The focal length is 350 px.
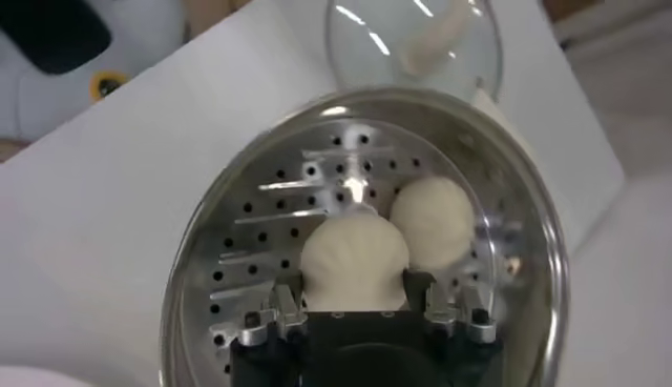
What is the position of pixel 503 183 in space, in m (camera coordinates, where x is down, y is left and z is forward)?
(-0.014, -0.139, 0.290)

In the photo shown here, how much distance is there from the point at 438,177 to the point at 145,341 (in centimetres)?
34.2

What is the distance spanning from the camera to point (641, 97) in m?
0.822

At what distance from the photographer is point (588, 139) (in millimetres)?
613

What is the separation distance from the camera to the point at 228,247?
0.250 metres

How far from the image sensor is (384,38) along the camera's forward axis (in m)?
0.468

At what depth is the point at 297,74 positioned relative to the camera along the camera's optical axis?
0.427 m

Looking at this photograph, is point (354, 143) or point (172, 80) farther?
point (172, 80)

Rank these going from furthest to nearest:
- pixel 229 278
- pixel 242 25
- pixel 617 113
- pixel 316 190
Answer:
pixel 617 113 → pixel 242 25 → pixel 316 190 → pixel 229 278

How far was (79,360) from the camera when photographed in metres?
0.341

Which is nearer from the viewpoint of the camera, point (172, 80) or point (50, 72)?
point (172, 80)

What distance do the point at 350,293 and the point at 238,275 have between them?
8.4cm

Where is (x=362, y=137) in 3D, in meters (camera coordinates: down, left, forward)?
(-0.052, -0.020, 0.290)

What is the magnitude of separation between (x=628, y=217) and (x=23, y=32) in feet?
3.952

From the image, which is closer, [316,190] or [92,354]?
[316,190]

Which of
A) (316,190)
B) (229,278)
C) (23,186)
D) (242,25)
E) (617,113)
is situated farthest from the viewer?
(617,113)

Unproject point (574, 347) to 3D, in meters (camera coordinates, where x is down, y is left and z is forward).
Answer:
(0.207, -0.332, 0.481)

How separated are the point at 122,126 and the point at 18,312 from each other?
0.201 meters

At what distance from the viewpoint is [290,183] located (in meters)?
0.270

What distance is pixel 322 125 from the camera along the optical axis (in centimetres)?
27.5

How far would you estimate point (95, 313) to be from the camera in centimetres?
34.6

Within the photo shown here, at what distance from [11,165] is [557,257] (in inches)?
19.59

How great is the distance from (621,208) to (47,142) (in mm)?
839
